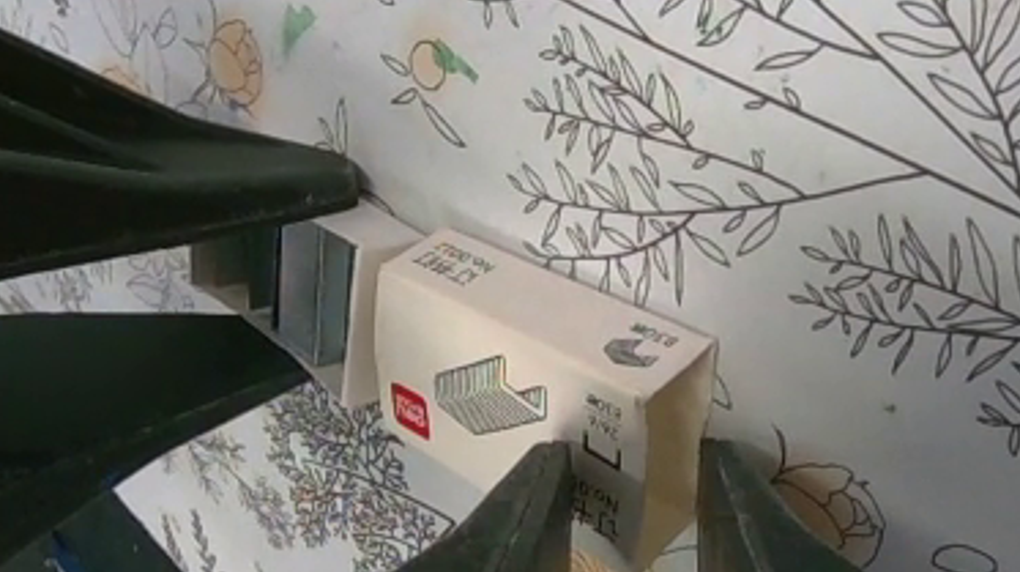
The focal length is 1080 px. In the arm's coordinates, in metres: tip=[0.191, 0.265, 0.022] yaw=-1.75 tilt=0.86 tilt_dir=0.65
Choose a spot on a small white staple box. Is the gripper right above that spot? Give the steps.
Small white staple box: at (507, 357)
Going straight down, the gripper lands at: (633, 464)
Offset right in the picture ~ -0.019 m
Offset up in the picture ~ 0.013 m
Picture right, in the arm's axes = (cos(yaw), sin(yaw)) = (cos(-1.75), sin(-1.75)) = (-0.178, -0.984)
Picture up, in the arm's axes = (-sin(yaw), cos(yaw)) = (0.984, -0.178)
Move = offset right * picture right + offset up * picture up = -0.019 * (-0.178, -0.984) + 0.013 * (0.984, -0.178) = (0.016, 0.016) m
Goal = tip + move = (0.191, 0.265) + (0.016, 0.016) = (0.207, 0.281) m
Length of the move = sqrt(0.016**2 + 0.016**2) = 0.023 m
Lined up (within 0.02 m)? 0.023 >= 0.02, so no
